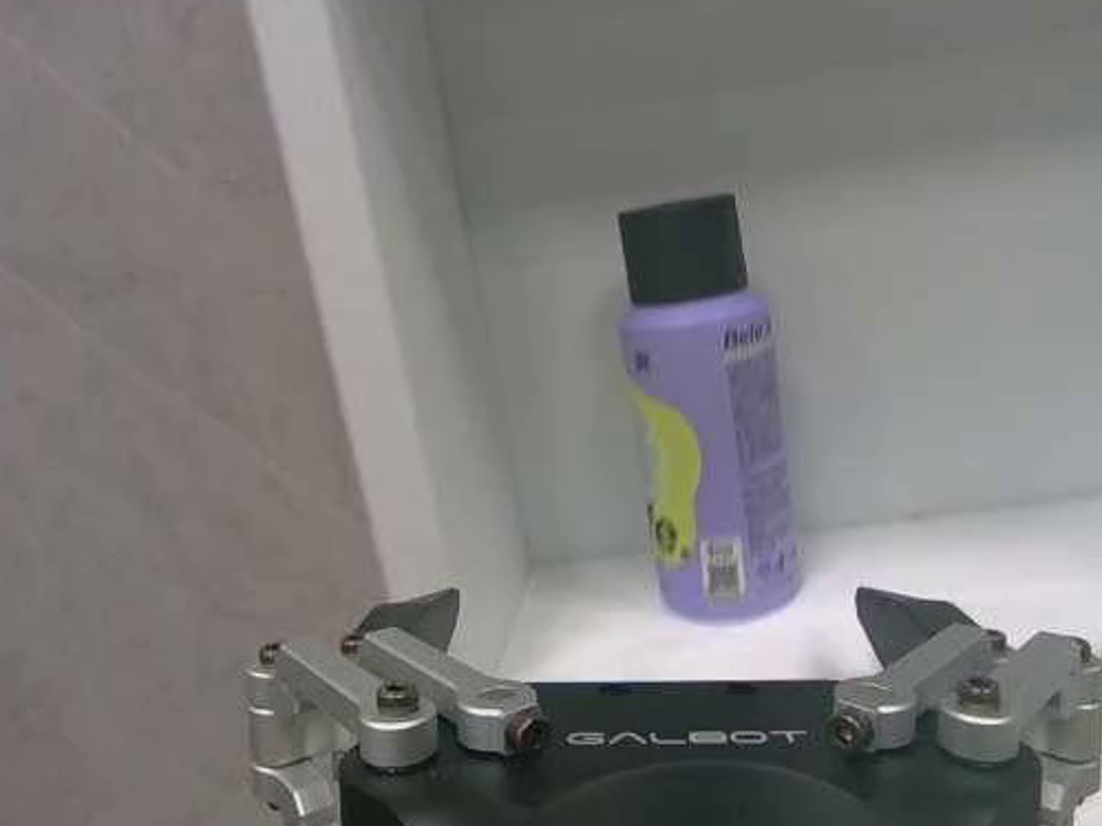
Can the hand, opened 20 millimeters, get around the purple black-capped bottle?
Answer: nope
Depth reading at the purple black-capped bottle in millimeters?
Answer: 244
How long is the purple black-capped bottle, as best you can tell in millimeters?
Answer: 122
